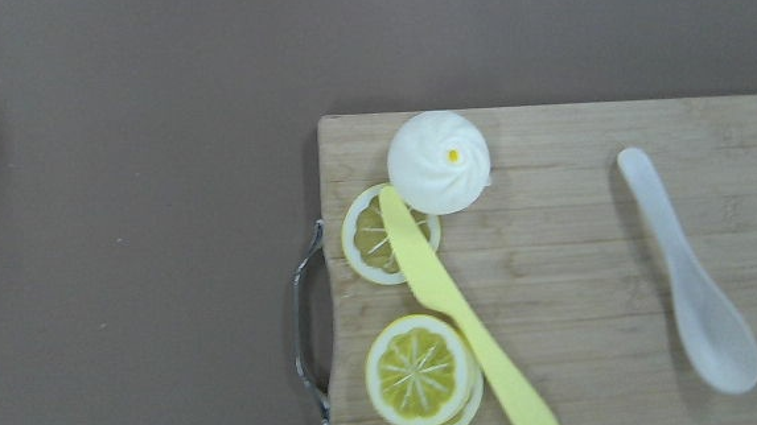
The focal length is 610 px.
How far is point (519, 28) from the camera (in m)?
0.415
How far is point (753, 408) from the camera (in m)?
0.375
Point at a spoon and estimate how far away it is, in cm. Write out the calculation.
Pixel: (720, 347)
Opposite edges: (622, 175), (746, 391)
Size in pixels = sqrt((746 - 622)**2 + (391 - 175)**2) = 249 px
Actual size ~ 14.8 cm
Distance from the camera = focal length * actual size / size in pixels = 610 * 14.8 / 249 = 36.3 cm
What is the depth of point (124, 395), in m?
0.352
